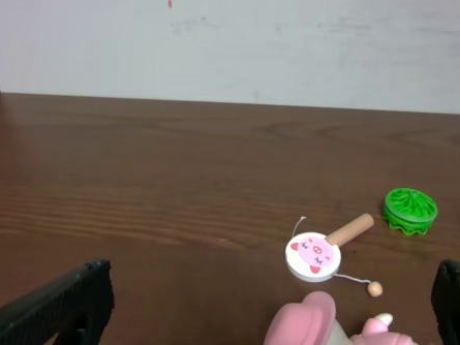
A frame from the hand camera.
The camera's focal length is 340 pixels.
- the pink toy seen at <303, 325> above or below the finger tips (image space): below
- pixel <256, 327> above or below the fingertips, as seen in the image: below
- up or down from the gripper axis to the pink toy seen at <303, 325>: down
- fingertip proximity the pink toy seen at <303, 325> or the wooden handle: pink toy
